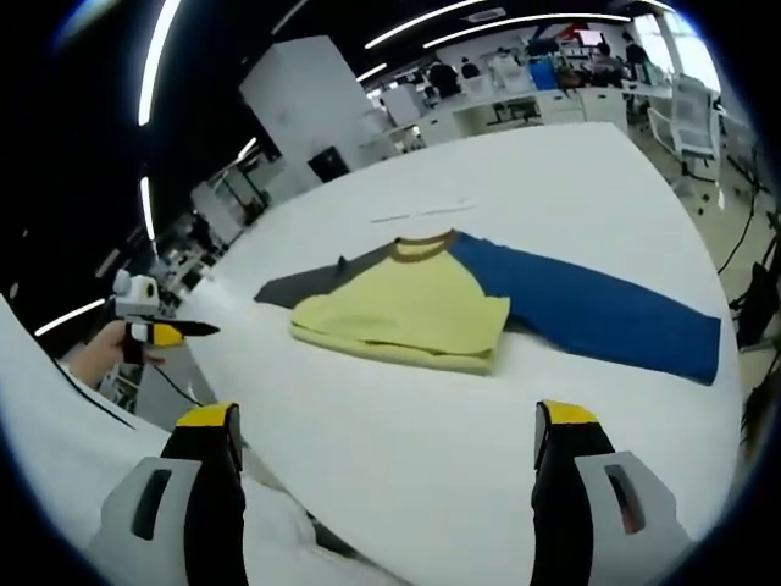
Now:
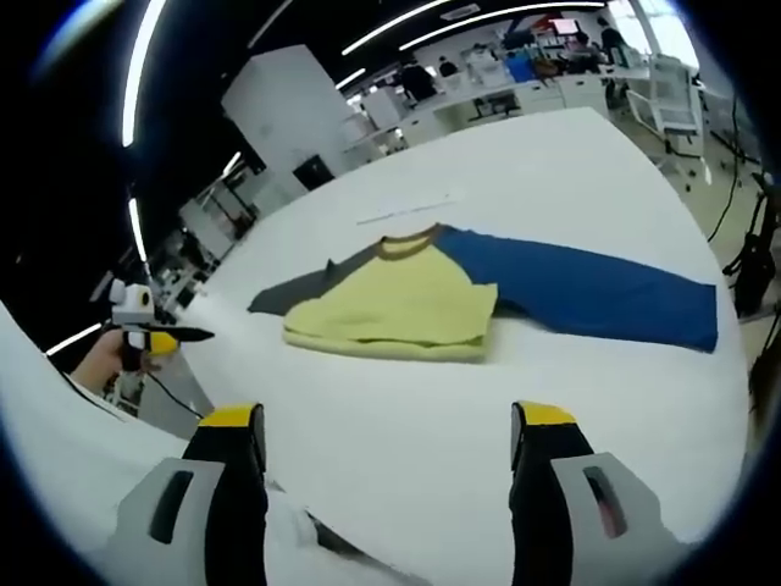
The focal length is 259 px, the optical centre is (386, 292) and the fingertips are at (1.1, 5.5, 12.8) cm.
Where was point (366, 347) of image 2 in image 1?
[374, 349]
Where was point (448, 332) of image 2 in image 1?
[457, 342]
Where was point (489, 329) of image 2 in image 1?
[499, 343]
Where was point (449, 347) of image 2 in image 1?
[457, 357]
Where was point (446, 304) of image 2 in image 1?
[456, 313]
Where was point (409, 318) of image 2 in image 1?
[419, 323]
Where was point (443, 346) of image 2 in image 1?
[451, 355]
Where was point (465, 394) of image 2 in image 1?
[470, 406]
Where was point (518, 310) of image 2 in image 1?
[528, 326]
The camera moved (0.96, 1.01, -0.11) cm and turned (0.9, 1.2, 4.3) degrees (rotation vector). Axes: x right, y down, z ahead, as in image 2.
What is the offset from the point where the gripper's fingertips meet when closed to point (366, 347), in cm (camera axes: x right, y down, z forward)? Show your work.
Match in image 1: (374, 349)
Lens distortion: small
With the camera's turn undone = (374, 349) rotated by (-0.9, -1.2, -4.3) degrees = (373, 354)
Disparity in x = 373 − 366 = 7 px, too small to triangulate
Depth by eye ≈ 33.5 cm
Right of the camera = (x − centre x) × depth / focal length = (366 − 386) × 33.5 / 259 = -2.6 cm
Down from the camera = (y − centre y) × depth / focal length = (347 − 292) × 33.5 / 259 = 7.1 cm
From the fingertips = (right, down, depth) − fingertips = (-2.6, 7.1, 33.5) − (1.1, 5.5, 12.8) = (-3.7, 1.6, 20.7) cm
Would the fingertips close on that exact spot? no
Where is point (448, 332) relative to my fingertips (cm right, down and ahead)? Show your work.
Match in image 1: (457, 342)
Lens distortion: small
With the camera's turn undone = (457, 342) rotated by (-0.9, -1.2, -4.3) degrees = (455, 341)
Disparity in y = 341 − 332 = 9 px, too small to triangulate
Depth by eye ≈ 27.8 cm
Right of the camera ≈ 6.8 cm
Down from the camera ≈ 4.4 cm
From the fingertips = (right, down, depth) − fingertips = (6.8, 4.4, 27.8) − (1.1, 5.5, 12.8) = (5.7, -1.1, 15.0) cm
Would the fingertips close on that exact spot? no
